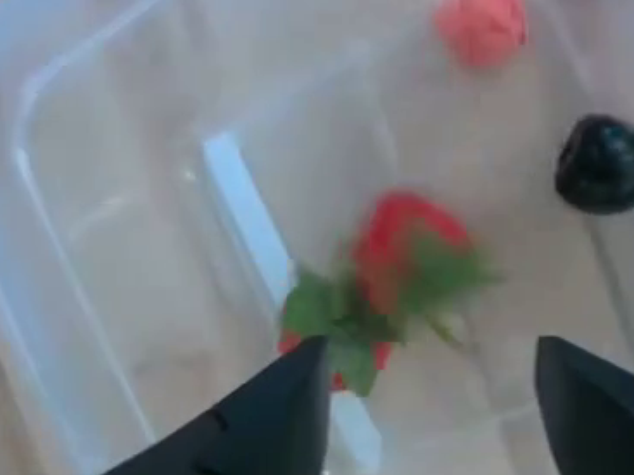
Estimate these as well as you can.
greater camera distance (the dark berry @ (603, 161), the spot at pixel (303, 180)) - The spot at pixel (303, 180)
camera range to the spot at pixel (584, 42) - 15 cm
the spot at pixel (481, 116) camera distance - 16 cm
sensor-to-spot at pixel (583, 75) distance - 15 cm
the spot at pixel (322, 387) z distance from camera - 9 cm
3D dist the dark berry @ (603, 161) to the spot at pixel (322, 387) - 10 cm
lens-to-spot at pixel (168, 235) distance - 21 cm
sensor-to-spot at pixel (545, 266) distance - 16 cm
